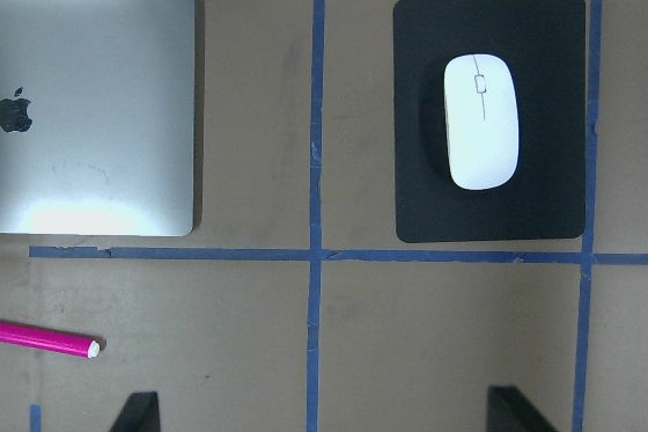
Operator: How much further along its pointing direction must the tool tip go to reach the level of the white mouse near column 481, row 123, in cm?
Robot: 29.3
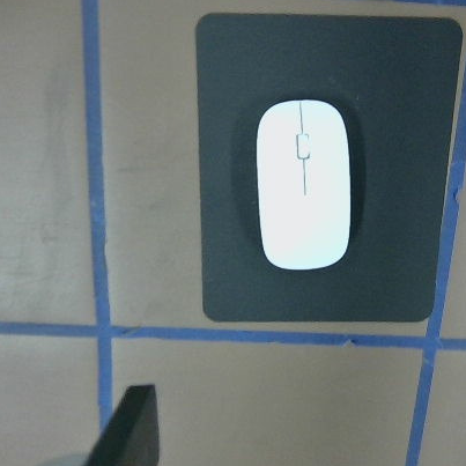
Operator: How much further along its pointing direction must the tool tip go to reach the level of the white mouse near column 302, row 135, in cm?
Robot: 18.0
